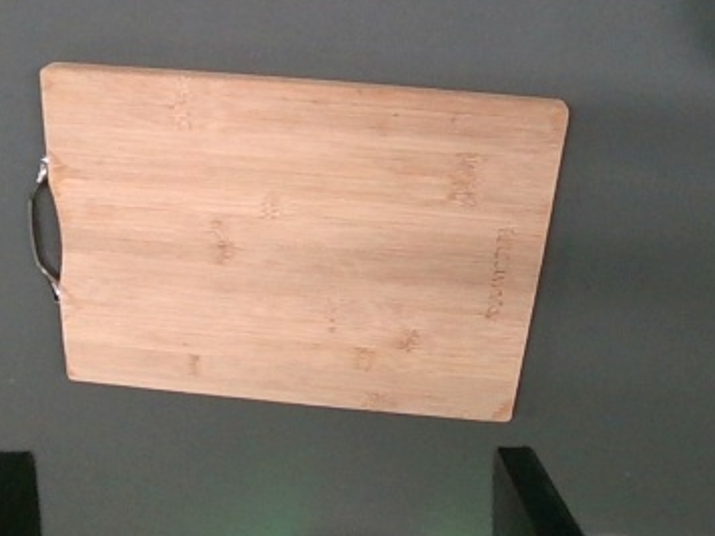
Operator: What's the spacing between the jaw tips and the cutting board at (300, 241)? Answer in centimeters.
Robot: 35.9 cm
